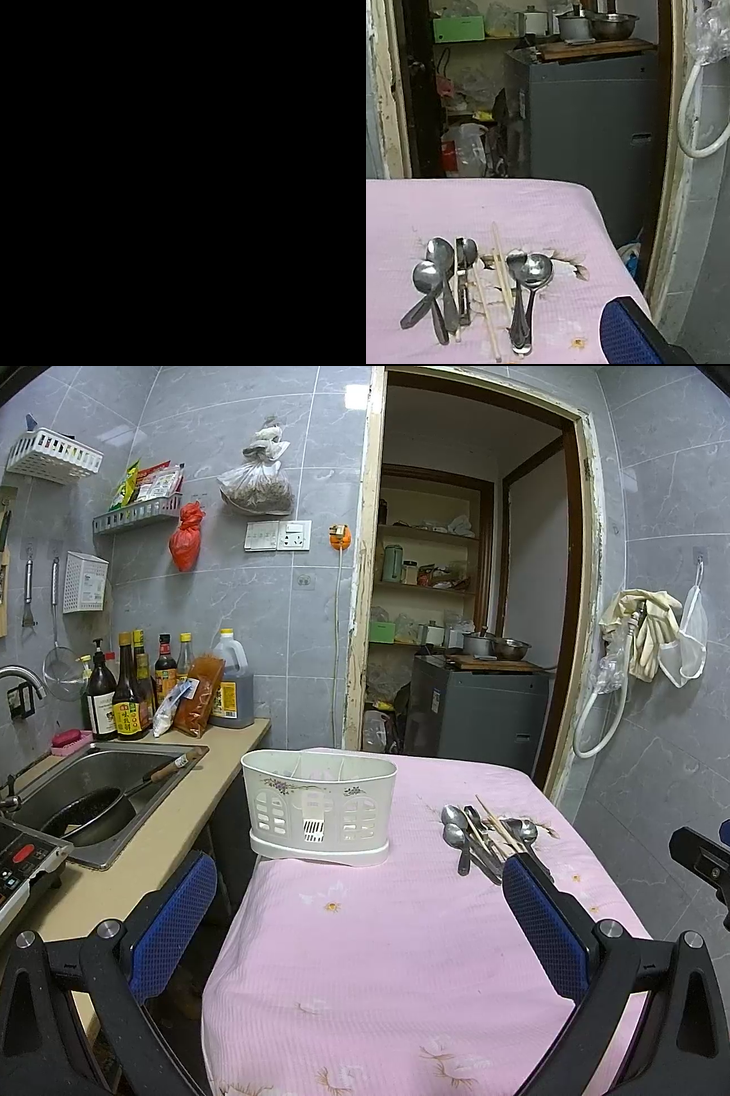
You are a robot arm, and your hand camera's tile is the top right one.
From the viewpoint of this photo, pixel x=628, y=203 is 148.9 cm away.
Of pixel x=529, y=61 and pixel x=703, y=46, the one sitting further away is pixel x=529, y=61.
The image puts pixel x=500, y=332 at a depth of 38.1 cm.
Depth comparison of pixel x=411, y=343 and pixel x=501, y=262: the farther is pixel x=501, y=262.
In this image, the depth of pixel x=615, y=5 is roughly 185.1 cm.
